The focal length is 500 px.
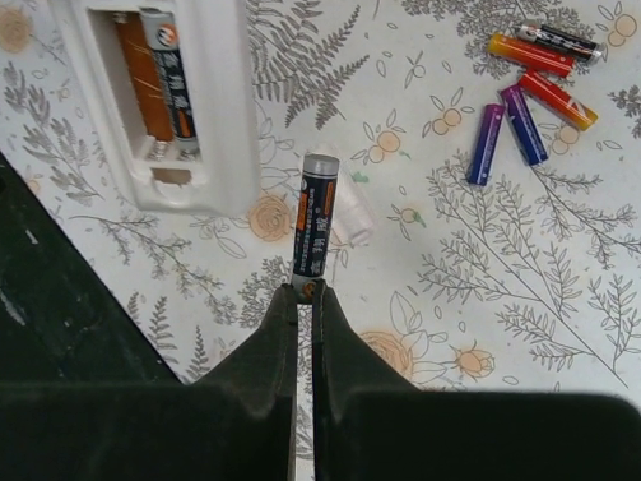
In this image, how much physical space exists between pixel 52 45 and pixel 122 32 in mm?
239

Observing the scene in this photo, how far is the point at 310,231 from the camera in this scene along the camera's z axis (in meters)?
0.14

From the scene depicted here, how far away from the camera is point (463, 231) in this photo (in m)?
0.28

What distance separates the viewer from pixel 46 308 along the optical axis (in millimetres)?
338

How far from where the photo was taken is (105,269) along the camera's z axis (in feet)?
1.06

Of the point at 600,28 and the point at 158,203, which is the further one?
the point at 600,28

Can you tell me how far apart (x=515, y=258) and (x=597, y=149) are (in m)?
0.07

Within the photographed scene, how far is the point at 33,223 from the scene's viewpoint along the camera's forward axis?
335mm

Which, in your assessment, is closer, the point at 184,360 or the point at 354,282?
the point at 354,282

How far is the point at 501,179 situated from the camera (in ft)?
0.89

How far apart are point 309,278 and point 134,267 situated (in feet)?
0.69

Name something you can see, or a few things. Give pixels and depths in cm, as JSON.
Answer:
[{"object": "mat", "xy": [453, 254], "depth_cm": 28.1}, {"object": "remote control", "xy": [219, 75], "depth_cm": 12.9}, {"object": "dark battery", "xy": [315, 217], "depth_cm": 13.7}]

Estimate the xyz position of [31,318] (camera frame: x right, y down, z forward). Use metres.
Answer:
(-0.200, 0.054, 0.341)

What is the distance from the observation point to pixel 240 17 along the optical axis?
0.12 metres

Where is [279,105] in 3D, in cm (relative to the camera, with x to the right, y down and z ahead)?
(-2.4, -7.9, 29.2)

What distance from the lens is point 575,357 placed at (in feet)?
0.90

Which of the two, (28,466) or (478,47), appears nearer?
(28,466)

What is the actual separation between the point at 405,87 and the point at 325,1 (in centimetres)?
6.7
